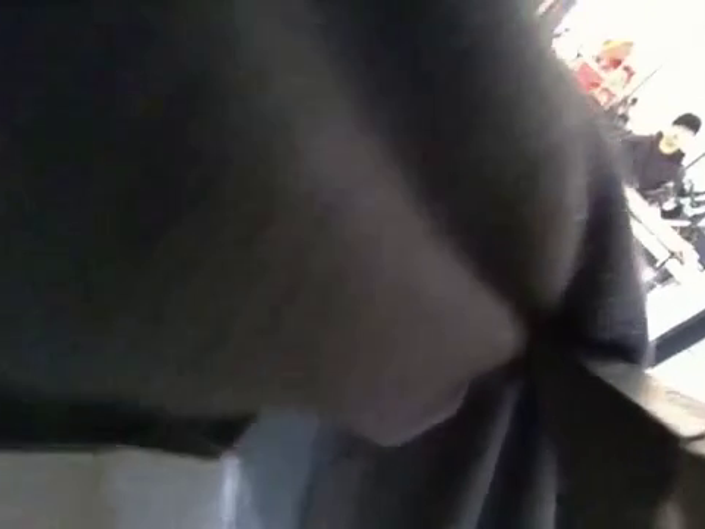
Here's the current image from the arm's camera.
Query: If you measured straight from the surface at (x=495, y=484) to the surface at (x=473, y=166) with a ruler, what would you get?
Options: 10.4 cm | 15.3 cm | 7.1 cm
Result: 7.1 cm
Query: What's the depth of the surface at (x=495, y=484) in this frame?
Options: 17.3 cm | 10.3 cm
Result: 10.3 cm
Query: What's the camera's distance to the surface at (x=473, y=166)?
Options: 17.5 cm | 26.3 cm | 7.8 cm | 11.7 cm
Result: 7.8 cm
Query: Find the depth of the surface at (x=454, y=193).
Options: 8.0 cm | 5.0 cm
Result: 8.0 cm
Query: Give me the depth of the surface at (x=498, y=188).
Options: 4.4 cm | 7.9 cm
Result: 7.9 cm
Query: Can you tell how far the surface at (x=410, y=406) is from the camera?
Options: 9.4 cm | 14.3 cm
Result: 9.4 cm
Query: If I'm looking through this camera, how far away is the surface at (x=613, y=435)?
Options: 7.5 cm | 13.0 cm
Result: 7.5 cm
